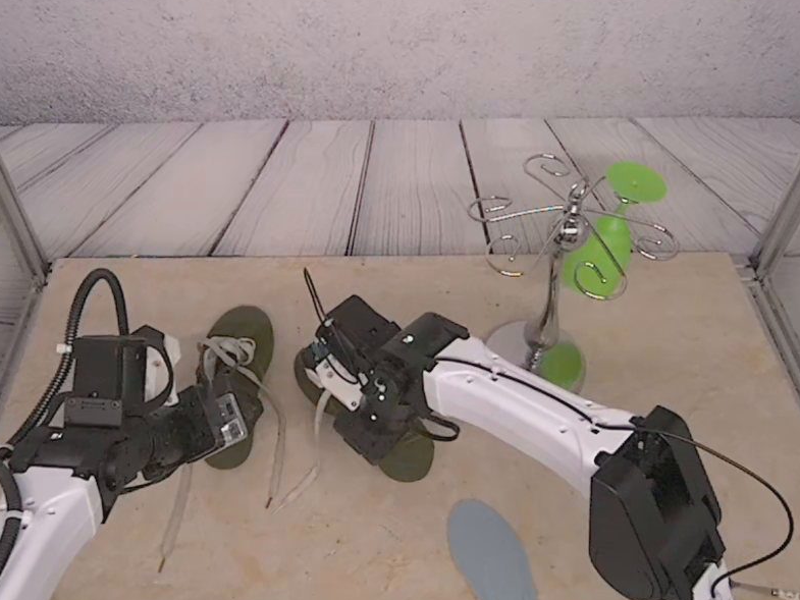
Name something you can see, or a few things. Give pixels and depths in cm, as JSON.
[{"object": "grey insole left one", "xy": [494, 561], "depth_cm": 92.2}, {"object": "chrome metal stand", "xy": [560, 215], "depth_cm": 88.3}]
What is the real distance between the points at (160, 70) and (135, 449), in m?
0.588
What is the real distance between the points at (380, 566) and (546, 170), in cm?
52.1
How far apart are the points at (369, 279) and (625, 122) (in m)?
0.444
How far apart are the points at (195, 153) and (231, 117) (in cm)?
8.4
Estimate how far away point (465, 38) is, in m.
0.992
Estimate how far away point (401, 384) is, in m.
0.691
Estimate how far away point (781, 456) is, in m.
1.007
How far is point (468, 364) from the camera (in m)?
0.662
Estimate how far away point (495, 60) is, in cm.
101.5
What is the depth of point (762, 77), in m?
1.031
